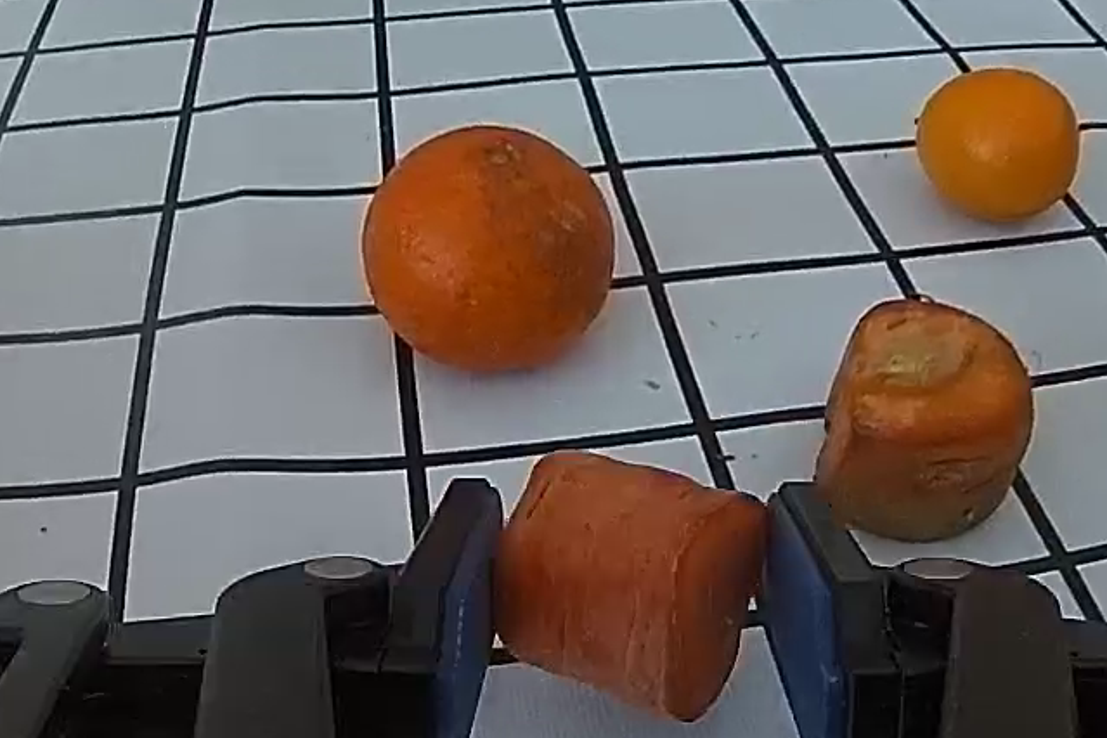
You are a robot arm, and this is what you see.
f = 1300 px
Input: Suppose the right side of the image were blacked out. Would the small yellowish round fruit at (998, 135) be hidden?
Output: Yes.
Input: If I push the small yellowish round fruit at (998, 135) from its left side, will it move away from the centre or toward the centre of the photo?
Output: Away from the centre.
